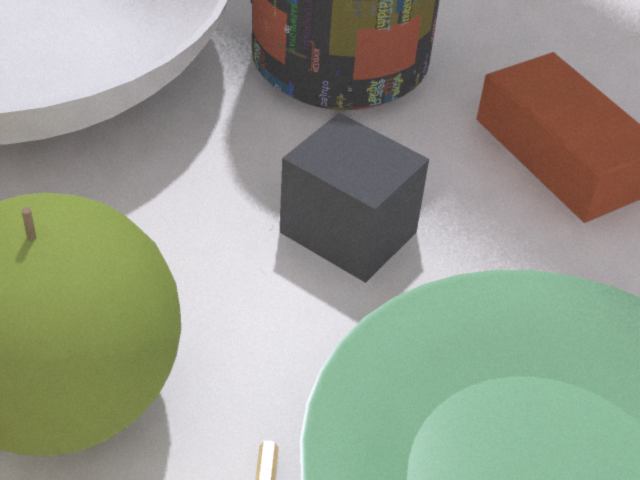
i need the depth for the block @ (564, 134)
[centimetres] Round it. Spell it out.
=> Forty centimetres
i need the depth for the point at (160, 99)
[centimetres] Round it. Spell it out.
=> Forty-four centimetres
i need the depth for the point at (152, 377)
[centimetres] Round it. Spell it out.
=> Thirty centimetres
